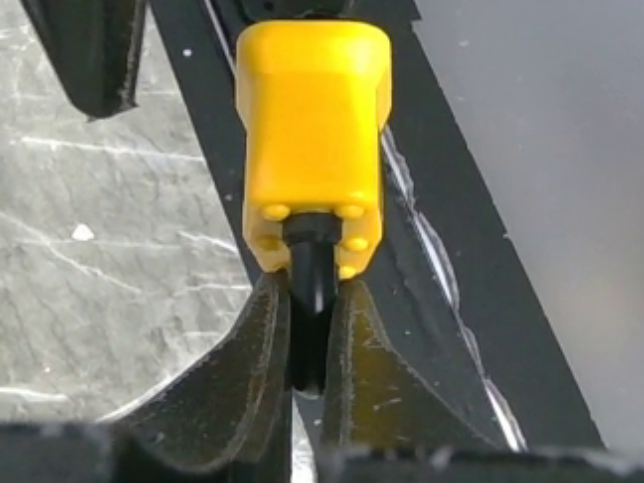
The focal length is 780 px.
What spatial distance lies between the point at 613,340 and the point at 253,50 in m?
0.387

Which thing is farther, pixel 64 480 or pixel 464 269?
pixel 464 269

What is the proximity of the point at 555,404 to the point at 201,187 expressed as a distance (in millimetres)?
232

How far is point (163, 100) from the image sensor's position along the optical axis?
42.9 centimetres

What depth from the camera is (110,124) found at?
0.417 meters

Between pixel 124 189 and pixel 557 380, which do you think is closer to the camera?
pixel 124 189

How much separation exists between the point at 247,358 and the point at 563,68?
46.0 centimetres

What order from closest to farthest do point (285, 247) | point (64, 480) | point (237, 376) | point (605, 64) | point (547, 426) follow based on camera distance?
point (64, 480)
point (237, 376)
point (285, 247)
point (547, 426)
point (605, 64)

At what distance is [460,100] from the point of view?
18.82 inches

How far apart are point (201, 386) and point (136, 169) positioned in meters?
0.335

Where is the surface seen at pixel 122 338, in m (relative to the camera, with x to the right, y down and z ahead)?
(-0.098, 0.048, 0.389)

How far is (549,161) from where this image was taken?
1.590 feet

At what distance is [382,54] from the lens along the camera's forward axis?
138 mm

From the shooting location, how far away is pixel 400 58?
0.473m

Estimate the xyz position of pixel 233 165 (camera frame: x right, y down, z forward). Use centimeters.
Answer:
(-4.9, -4.2, 43.4)

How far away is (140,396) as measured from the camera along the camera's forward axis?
0.385 m

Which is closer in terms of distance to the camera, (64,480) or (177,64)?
(64,480)

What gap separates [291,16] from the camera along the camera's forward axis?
0.166 m

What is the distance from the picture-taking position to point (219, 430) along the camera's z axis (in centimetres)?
8.0

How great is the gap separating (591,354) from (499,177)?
11.8 cm

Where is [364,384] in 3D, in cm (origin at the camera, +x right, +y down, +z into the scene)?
(0.5, 1.7, 9.4)

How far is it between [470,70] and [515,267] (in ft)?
0.423

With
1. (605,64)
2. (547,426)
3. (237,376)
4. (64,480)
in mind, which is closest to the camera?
(64,480)
